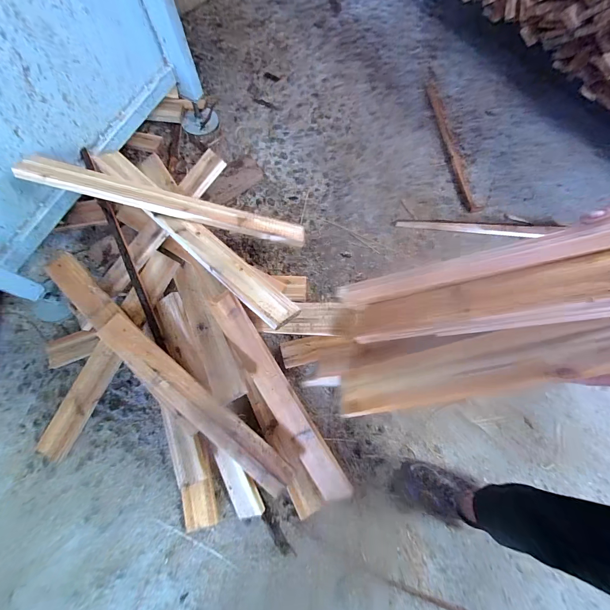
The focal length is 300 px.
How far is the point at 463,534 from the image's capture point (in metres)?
0.623

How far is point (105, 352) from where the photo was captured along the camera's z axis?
64.2 centimetres

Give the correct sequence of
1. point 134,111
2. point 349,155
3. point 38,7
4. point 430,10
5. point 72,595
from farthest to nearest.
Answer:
point 430,10 > point 349,155 > point 134,111 > point 72,595 > point 38,7

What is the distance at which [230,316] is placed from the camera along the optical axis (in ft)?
1.954

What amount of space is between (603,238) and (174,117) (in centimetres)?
101.9

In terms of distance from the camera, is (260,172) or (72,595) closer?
(72,595)

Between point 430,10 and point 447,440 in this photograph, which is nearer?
point 447,440

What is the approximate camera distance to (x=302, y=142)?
3.016ft

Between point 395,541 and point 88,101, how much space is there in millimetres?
1118

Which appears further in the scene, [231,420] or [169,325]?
[169,325]

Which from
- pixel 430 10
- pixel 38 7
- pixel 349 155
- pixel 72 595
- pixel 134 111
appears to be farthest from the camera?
pixel 430 10

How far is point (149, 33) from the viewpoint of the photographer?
0.650 meters

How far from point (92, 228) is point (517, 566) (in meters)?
1.273

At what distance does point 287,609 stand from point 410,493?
1.102ft

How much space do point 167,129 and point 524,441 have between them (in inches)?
49.25

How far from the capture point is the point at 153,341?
2.019 ft

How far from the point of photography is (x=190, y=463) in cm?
60.0

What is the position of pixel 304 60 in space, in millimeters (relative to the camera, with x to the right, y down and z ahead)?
(-1, -845, 1019)

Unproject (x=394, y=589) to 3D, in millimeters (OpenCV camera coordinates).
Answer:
(181, 577, 597)

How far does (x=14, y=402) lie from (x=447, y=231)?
1.148 meters

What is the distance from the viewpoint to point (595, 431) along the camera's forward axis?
695mm

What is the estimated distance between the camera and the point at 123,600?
1.861 feet

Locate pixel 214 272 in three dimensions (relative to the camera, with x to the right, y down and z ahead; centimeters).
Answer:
(-17.0, -6.2, 55.4)
